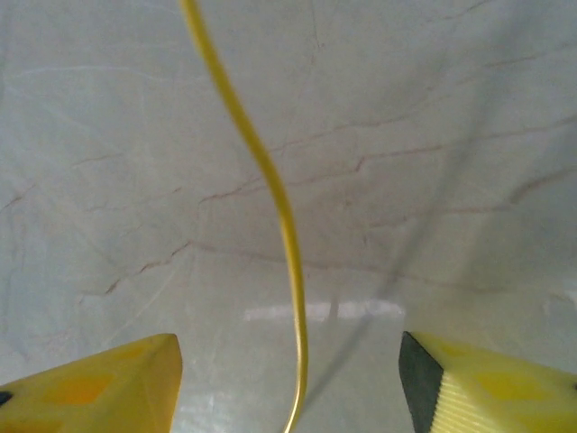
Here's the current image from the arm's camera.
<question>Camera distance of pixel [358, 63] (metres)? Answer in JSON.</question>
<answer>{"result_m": 0.080}</answer>
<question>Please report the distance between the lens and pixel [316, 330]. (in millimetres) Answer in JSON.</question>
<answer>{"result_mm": 106}</answer>
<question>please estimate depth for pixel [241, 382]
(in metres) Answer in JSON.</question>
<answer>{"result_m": 0.125}</answer>
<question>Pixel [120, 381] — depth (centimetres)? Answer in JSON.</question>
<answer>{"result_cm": 6.7}</answer>
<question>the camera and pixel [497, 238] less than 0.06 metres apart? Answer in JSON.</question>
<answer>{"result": false}</answer>
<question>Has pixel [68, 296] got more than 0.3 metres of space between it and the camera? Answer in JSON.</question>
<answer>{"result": false}</answer>
